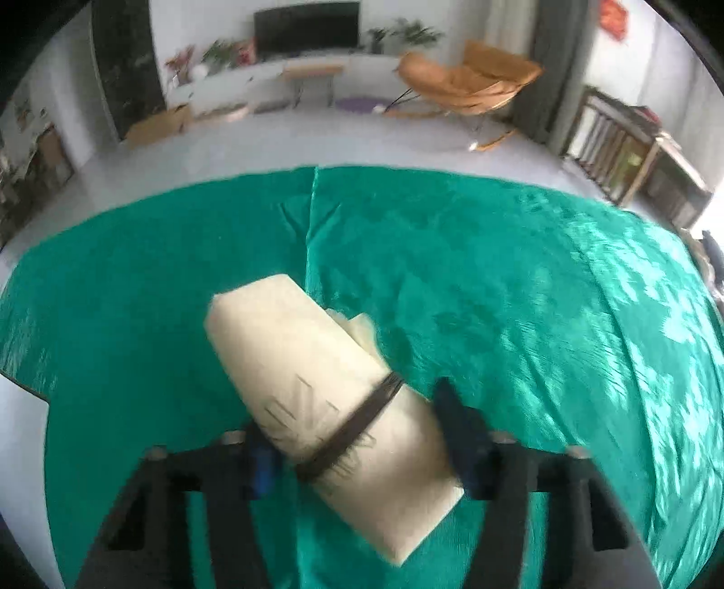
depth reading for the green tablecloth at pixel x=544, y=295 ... 16.6 cm
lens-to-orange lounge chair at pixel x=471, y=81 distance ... 112.7 cm
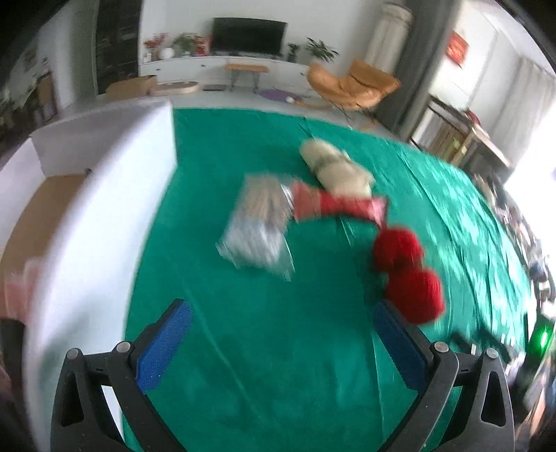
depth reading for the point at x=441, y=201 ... 37.4 cm
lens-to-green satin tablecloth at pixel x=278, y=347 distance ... 16.2 cm
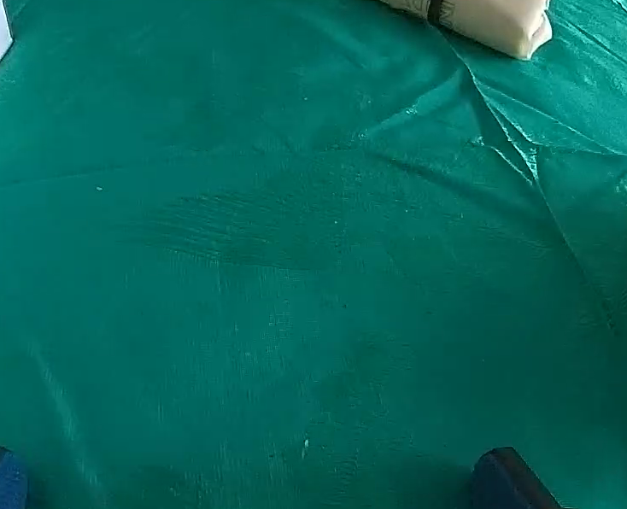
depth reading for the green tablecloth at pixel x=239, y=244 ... 15.0 cm
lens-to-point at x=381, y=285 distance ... 14.6 cm
